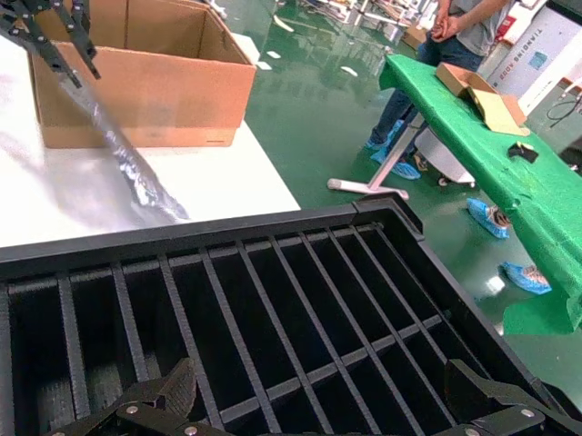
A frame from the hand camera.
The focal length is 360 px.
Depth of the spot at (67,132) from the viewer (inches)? Looks like 20.3 inches.
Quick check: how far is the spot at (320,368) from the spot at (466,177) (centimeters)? Around 229.8 centimeters, point to point.
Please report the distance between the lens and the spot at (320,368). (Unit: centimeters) Roughly 31.8 centimeters from the viewpoint.
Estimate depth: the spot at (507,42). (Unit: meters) 5.941 meters or so.
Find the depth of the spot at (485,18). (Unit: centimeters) 162.8 centimeters or so.
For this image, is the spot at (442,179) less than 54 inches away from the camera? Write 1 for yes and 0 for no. 0
